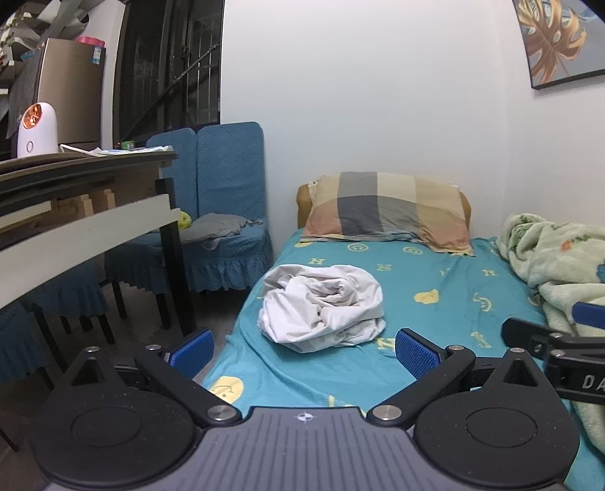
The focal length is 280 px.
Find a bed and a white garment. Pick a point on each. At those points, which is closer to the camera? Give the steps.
Bed: at (435, 272), depth ≈ 76.5 cm
White garment: at (321, 306), depth ≈ 47.8 cm
Compare the depths: 47.8 < 76.5
Closer to the camera: white garment
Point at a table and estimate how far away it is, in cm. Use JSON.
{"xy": [86, 186], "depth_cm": 48.1}
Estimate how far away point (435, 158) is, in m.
1.196
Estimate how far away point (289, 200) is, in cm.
139.8
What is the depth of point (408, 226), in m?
1.052
